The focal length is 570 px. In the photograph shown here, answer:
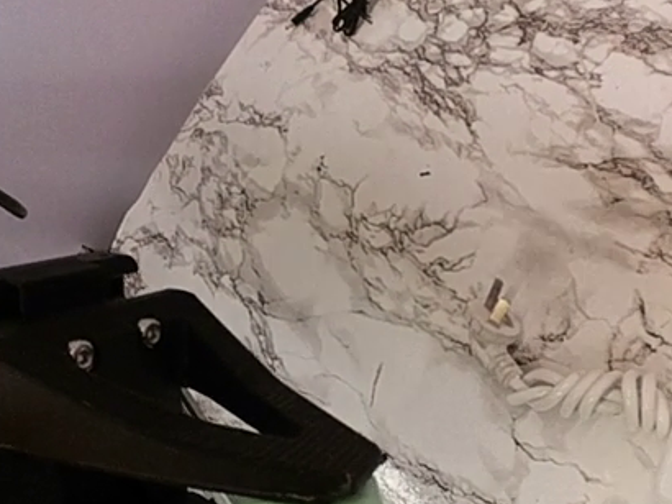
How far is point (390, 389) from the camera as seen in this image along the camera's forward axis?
1.115 ft

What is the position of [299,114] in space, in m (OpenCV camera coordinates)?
(-0.033, -0.123, 0.495)

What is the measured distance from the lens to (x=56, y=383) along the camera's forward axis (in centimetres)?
9.4

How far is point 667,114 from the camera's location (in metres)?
0.283

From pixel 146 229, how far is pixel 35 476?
1.697ft

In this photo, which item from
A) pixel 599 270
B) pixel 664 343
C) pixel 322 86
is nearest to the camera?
pixel 664 343

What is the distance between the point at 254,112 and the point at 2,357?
0.475m

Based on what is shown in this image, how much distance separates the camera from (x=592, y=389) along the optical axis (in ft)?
0.851

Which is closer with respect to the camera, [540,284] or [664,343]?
[664,343]

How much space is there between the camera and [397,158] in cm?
40.3

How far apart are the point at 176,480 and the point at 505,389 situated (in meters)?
0.237

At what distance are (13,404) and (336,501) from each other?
6.3cm

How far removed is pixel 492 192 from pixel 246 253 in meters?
0.218

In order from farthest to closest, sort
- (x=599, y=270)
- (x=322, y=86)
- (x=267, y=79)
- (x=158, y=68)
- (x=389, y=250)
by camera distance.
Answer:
(x=158, y=68), (x=267, y=79), (x=322, y=86), (x=389, y=250), (x=599, y=270)

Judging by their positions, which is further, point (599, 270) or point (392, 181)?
point (392, 181)

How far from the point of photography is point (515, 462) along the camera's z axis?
0.902ft

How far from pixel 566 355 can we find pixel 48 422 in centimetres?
25.7

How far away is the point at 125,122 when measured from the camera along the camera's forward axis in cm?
66.2

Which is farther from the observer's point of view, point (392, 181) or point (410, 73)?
point (410, 73)

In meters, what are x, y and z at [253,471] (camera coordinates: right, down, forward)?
(-0.014, 0.037, 0.090)

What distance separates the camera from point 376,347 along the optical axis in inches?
14.07

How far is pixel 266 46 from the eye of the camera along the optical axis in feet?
1.894

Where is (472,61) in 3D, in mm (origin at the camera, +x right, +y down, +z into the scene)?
(99, -139, 390)
